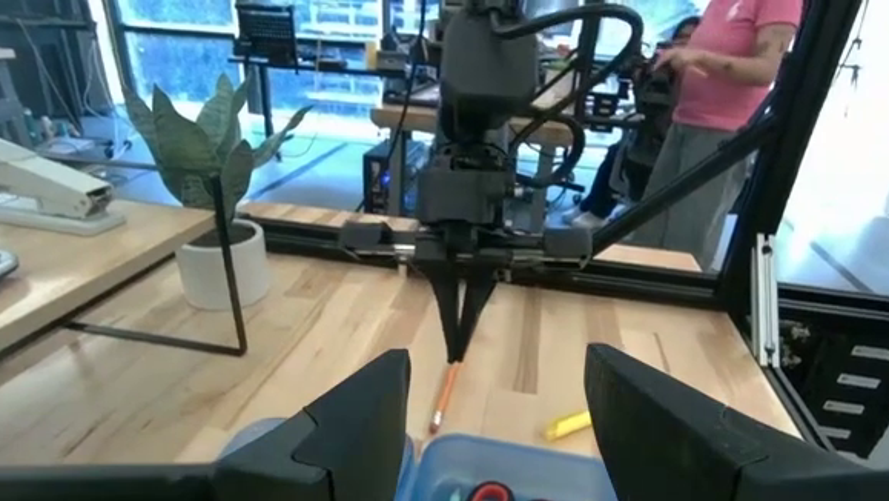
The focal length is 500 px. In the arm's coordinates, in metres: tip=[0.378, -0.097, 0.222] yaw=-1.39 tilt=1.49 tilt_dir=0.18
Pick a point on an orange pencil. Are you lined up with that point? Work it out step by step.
Orange pencil: pixel (444, 397)
Spot straight below the gripper: below the image
Offset right in the image ≈ 0.003 m
Offset up in the image ≈ 0.274 m
Image right, in the arm's axes = (cos(yaw), sin(yaw)) = (cos(-1.39), sin(-1.39)) = (0.180, -0.984)
Image up, in the arm's axes = (-sin(yaw), cos(yaw)) = (0.984, 0.180)
Move = offset right × image right + offset up × image up = 0.003 × (0.180, -0.984) + 0.274 × (0.984, 0.180) = (0.270, 0.046) m
Target = tip + move = (0.378, -0.097) + (0.270, 0.046) = (0.648, -0.051) m
Distance to move = √(0.270² + 0.046²) = 0.274 m
Lined up (within 0.02 m)? 0.274 ≥ 0.02, so no
